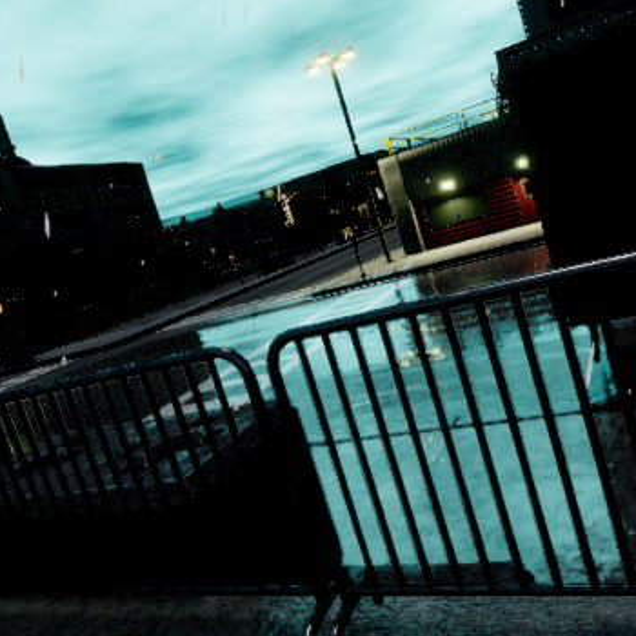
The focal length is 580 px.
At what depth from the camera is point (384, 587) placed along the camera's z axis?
179 cm

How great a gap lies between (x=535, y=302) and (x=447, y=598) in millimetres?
11395

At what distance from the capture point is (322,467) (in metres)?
6.88

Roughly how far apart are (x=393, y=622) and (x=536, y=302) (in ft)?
37.5

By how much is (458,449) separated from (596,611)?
4.60 metres

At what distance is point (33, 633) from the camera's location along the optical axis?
8.50ft

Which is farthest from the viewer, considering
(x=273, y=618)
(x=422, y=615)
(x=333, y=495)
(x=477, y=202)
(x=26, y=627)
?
(x=477, y=202)

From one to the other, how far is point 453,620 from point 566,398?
5986mm

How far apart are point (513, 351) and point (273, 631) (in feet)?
27.3

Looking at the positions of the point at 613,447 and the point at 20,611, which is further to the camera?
the point at 613,447

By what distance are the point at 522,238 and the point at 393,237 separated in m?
31.9

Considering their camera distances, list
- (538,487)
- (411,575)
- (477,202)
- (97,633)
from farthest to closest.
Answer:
(477,202)
(538,487)
(411,575)
(97,633)

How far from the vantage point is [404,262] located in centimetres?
2591

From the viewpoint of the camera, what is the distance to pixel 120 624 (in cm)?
244

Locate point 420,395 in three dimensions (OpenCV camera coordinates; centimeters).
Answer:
(161, 116, 902)

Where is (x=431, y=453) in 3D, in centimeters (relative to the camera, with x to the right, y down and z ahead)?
(124, 143, 632)

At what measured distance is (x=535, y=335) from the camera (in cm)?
1013

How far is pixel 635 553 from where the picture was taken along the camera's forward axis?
3.88 m

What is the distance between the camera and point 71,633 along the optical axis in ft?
8.18

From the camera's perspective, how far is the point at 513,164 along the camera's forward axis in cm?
2513

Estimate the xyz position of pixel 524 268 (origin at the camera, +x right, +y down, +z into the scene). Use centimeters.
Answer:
(615, -152, 1685)

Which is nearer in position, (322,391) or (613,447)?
(613,447)
